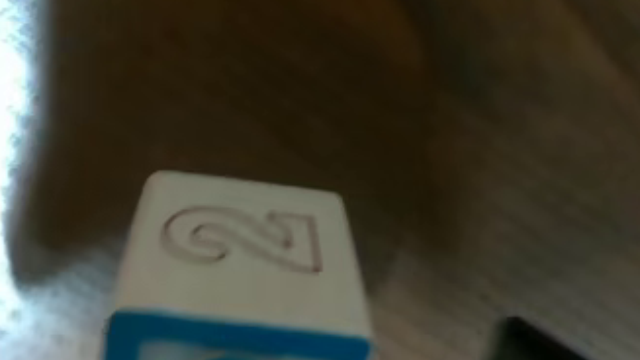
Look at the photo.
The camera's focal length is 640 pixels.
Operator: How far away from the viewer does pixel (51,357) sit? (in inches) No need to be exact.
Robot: 4 in.
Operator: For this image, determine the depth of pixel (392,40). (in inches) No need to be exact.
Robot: 3 in.
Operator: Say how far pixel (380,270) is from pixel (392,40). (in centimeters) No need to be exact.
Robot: 4 cm.
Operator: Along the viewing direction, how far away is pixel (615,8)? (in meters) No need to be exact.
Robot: 0.09 m.
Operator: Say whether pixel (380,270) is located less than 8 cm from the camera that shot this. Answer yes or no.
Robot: No.
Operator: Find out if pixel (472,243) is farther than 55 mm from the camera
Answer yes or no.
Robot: Yes.
